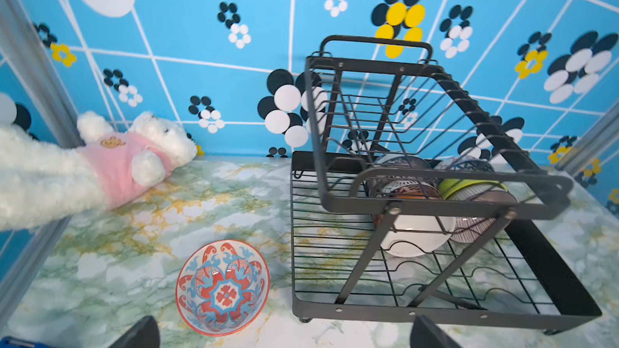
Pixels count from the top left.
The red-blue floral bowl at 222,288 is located 0.326 meters from the end effector's fingertips.
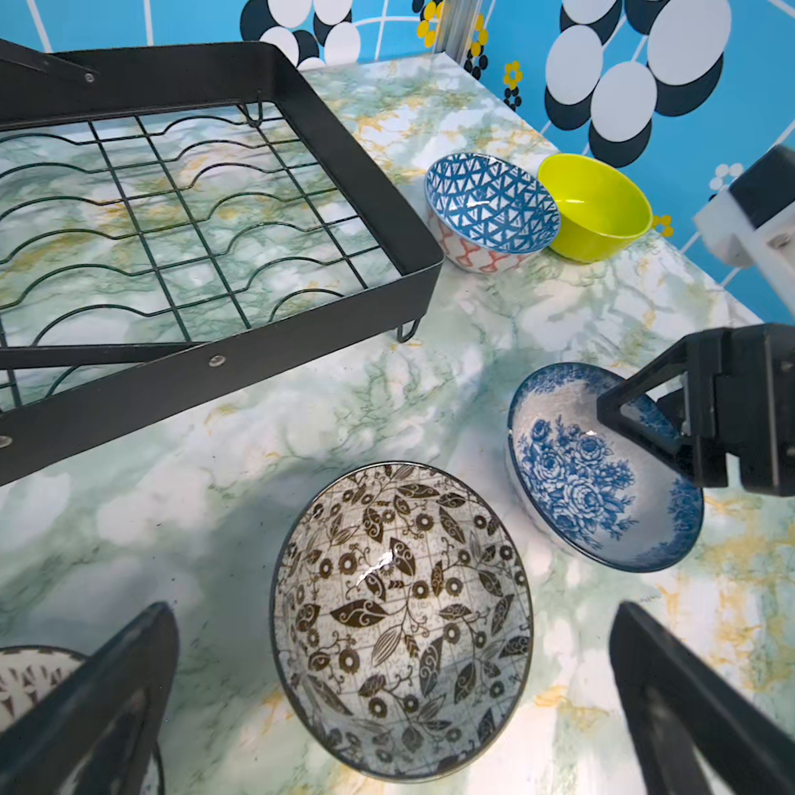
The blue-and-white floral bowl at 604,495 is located 0.242 meters from the end effector's fingertips.
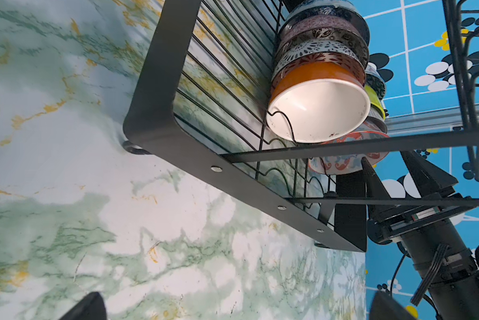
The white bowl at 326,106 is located 0.305 meters from the end effector's fingertips.
